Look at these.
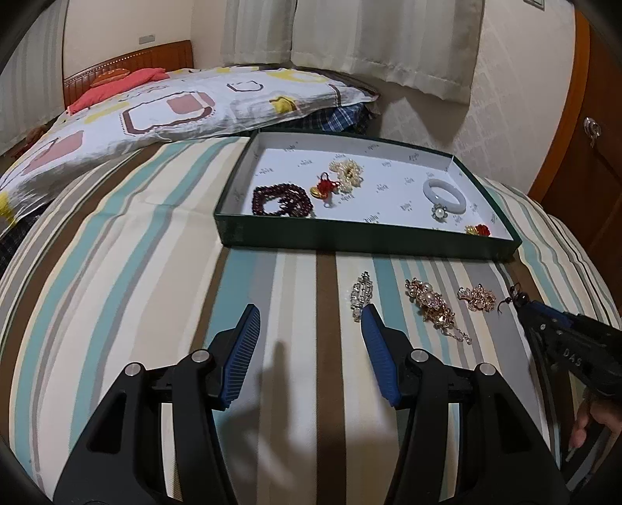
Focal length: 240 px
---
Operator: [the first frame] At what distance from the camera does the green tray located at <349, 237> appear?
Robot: Approximately 7.7 inches
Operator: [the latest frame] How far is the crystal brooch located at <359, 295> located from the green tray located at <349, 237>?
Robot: Approximately 1.9 inches
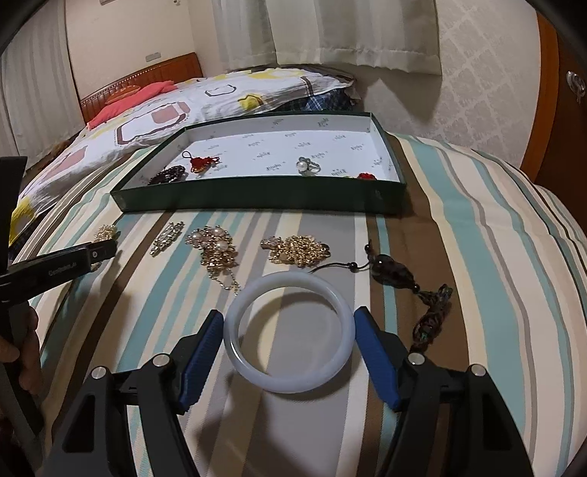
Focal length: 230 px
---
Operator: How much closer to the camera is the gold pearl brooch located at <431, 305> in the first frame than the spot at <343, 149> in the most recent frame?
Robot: 5.0 inches
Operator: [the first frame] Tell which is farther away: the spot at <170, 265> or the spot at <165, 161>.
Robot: The spot at <165, 161>
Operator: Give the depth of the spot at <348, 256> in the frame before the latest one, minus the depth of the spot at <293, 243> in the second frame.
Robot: 1.3 inches
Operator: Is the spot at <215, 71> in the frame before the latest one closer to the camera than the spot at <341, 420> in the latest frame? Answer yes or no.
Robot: No
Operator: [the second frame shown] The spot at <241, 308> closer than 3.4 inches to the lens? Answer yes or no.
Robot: No
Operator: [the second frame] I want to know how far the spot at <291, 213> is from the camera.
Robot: Approximately 8.2 inches
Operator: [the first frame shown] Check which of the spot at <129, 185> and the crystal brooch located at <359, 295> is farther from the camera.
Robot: The spot at <129, 185>
